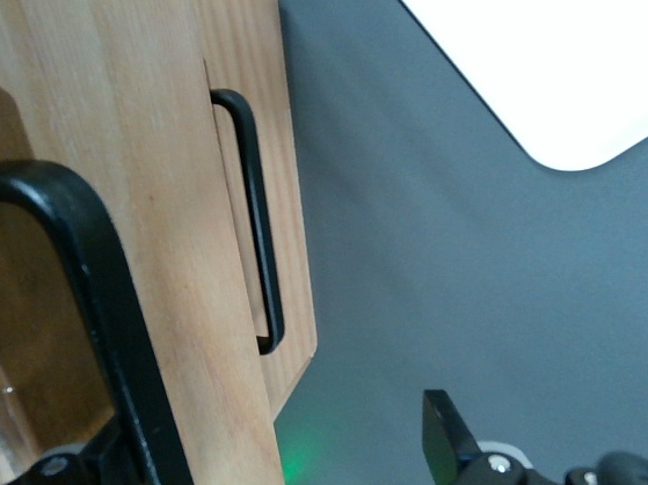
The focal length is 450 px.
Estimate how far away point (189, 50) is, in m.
0.17
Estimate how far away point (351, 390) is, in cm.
46.1
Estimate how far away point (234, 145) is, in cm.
27.5
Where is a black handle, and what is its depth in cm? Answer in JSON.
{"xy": [231, 100], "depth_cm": 23.4}
